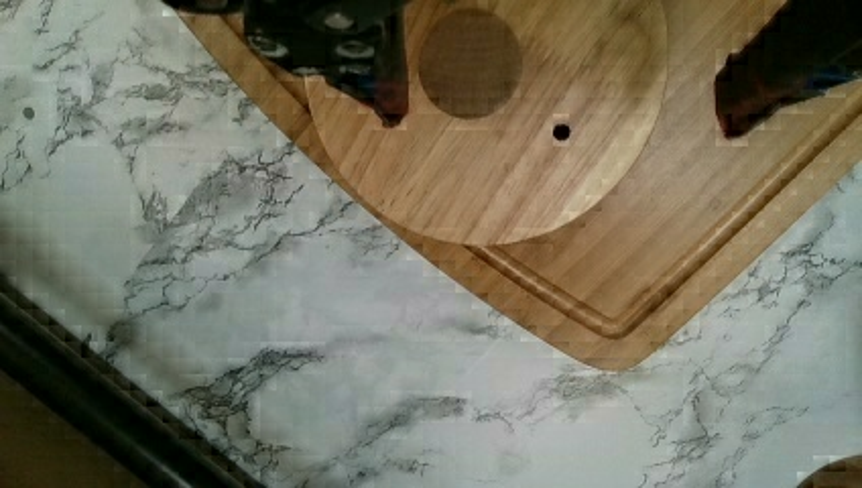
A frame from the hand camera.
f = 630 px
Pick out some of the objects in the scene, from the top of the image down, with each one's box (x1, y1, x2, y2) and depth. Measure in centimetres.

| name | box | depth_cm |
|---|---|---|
| wooden cutting board | [183, 0, 862, 370] | 28.4 |
| round wooden board | [307, 0, 667, 246] | 24.3 |

